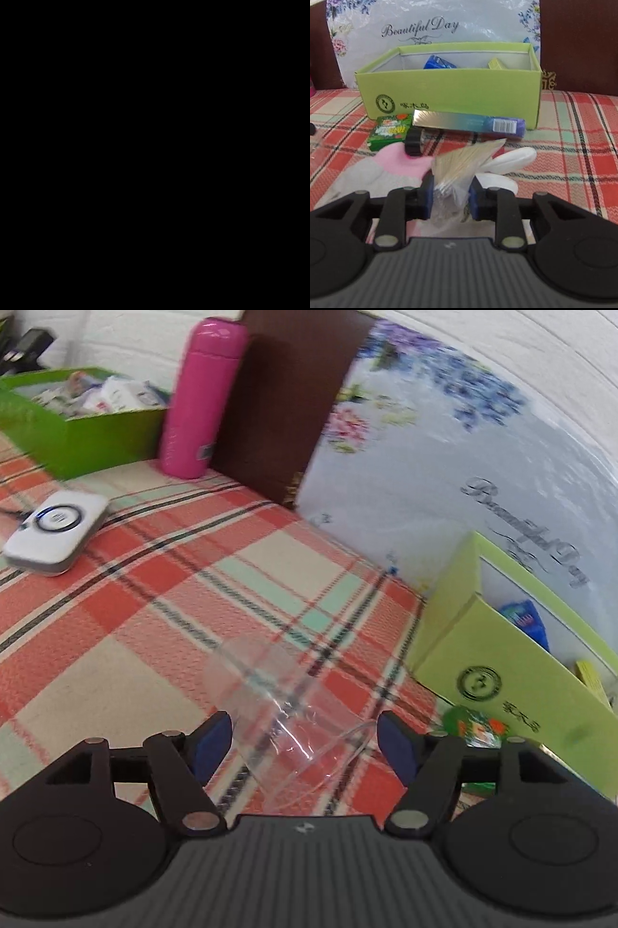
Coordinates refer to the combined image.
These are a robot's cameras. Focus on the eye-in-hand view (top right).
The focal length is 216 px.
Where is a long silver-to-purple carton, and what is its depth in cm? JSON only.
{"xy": [469, 123], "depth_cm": 26.7}
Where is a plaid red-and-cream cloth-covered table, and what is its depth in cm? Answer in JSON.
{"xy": [594, 147], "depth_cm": 24.7}
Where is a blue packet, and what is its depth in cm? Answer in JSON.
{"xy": [439, 63], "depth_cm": 37.6}
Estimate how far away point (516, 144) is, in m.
0.275
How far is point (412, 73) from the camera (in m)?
0.285
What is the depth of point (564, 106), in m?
0.332
